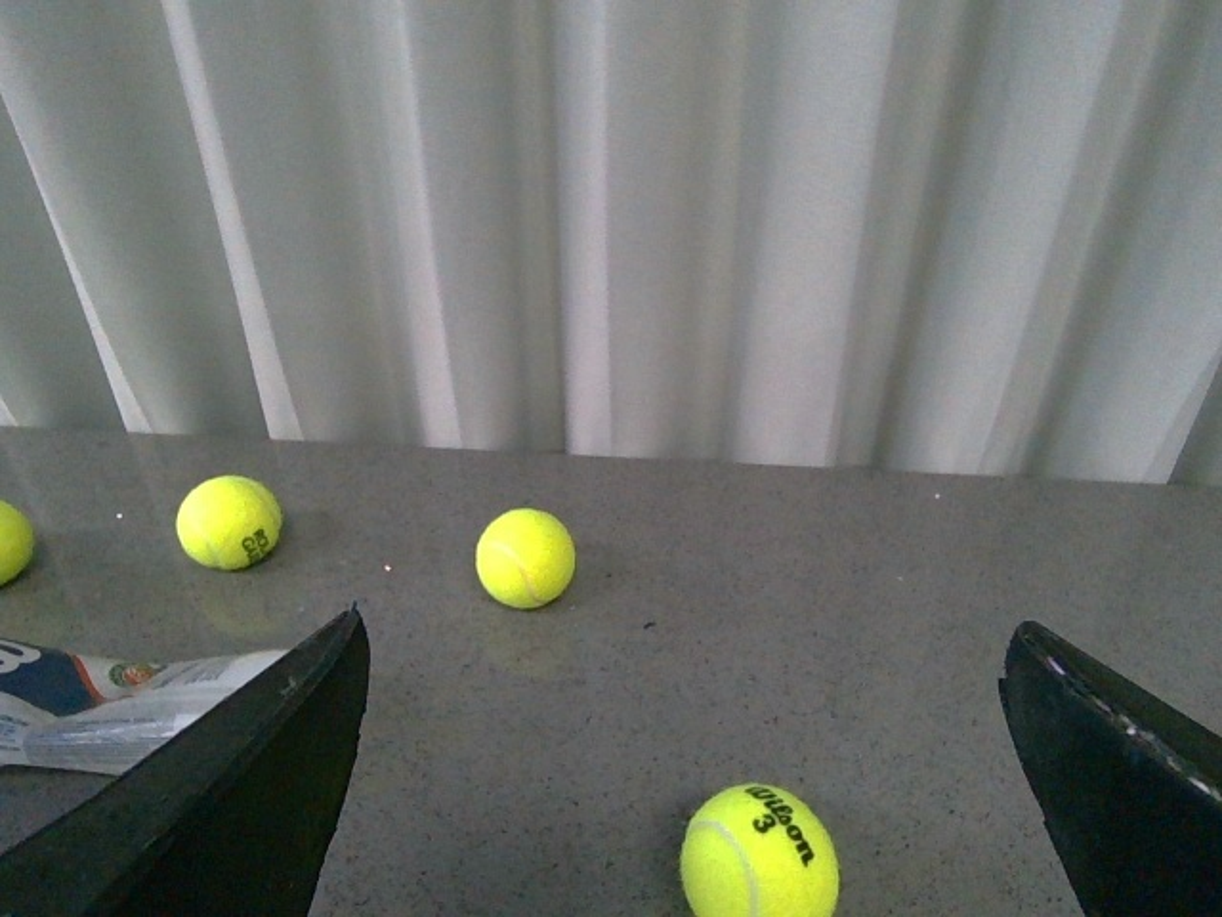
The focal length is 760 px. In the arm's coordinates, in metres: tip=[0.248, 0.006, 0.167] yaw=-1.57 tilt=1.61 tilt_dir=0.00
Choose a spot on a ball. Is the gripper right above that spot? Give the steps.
Ball: pixel (757, 858)
Spot straight below the gripper: below the picture
Error right in the picture ≈ 0.043 m
Error up in the picture ≈ 0.116 m
Picture right, in the arm's axes = (cos(yaw), sin(yaw)) = (cos(-1.57), sin(-1.57)) = (0.001, -1.000)
Picture up, in the arm's axes = (-sin(yaw), cos(yaw)) = (1.000, 0.001)
Move = error right × picture right + error up × picture up = 0.043 × (0.001, -1.000) + 0.116 × (1.000, 0.001) = (0.116, -0.043) m
Target = tip + move = (0.248, 0.006) + (0.116, -0.043) = (0.364, -0.037) m
Length of the move = √(0.116² + (-0.043)²) = 0.124 m
Lined up (within 0.02 m)? 0.124 ≥ 0.02, so no
